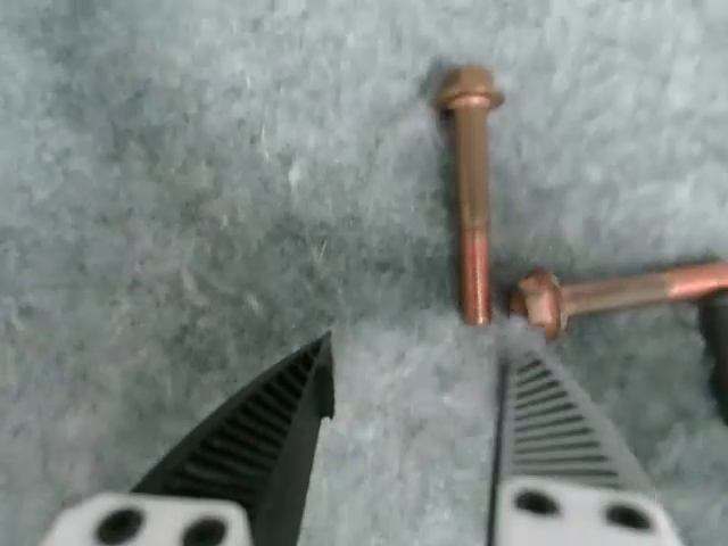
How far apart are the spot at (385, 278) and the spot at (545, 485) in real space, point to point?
Around 8.4 cm, point to point.
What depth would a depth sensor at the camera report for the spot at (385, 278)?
15.2 cm from the camera.
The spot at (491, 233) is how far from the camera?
Close to 15.6 cm.
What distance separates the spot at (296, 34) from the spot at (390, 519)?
The distance is about 14.6 cm.
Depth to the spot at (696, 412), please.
It's roughly 15.3 cm from the lens.
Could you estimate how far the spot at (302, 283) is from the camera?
Approximately 15.0 cm.
